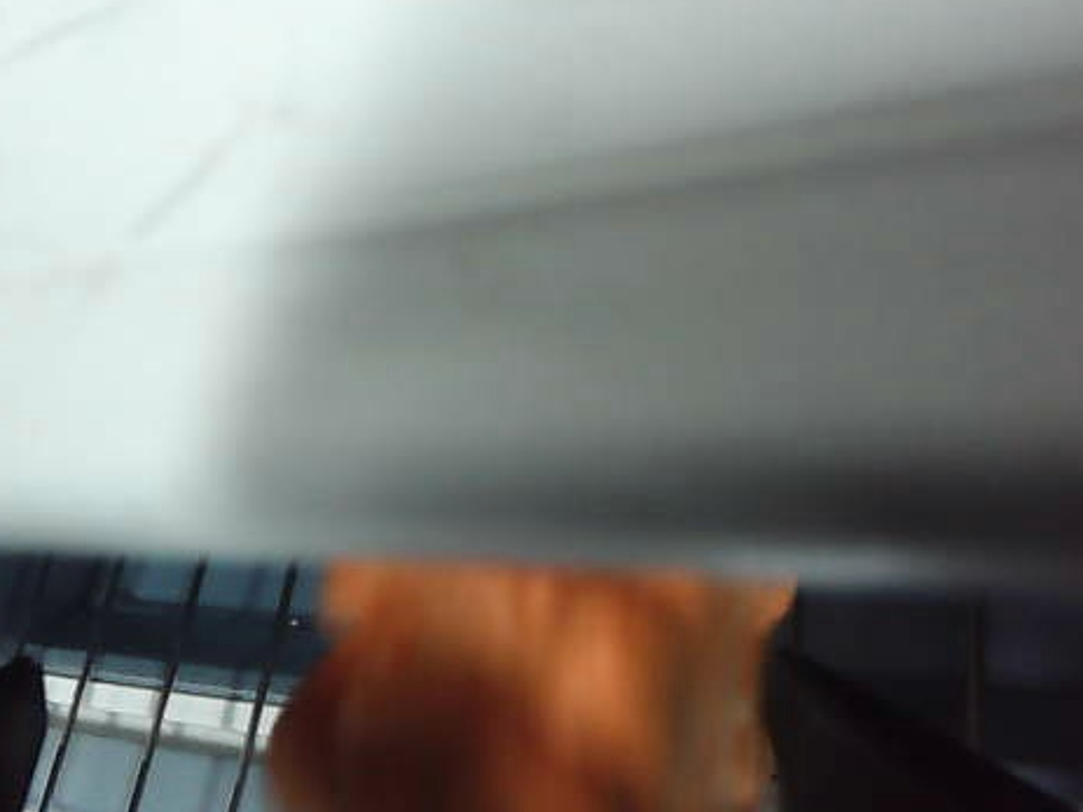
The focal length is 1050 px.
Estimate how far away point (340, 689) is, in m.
0.114
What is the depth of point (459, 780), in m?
0.105
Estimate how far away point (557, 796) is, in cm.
10.2
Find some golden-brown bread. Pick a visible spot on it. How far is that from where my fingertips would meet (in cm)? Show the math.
Where the fingertips would meet: at (413, 687), depth ≈ 12.3 cm
Golden-brown bread: at (529, 747), depth ≈ 10.4 cm
Ahead = object depth - fingertip depth = 10.4 - 12.3 = -1.9 cm
Right of the fingertips ≈ 1.1 cm
Down from the fingertips ≈ 0.1 cm
Straight-line distance = √(ahead² + right² + down²) = √((-1.9)² + 1.1² + 0.1²) = 2.2 cm
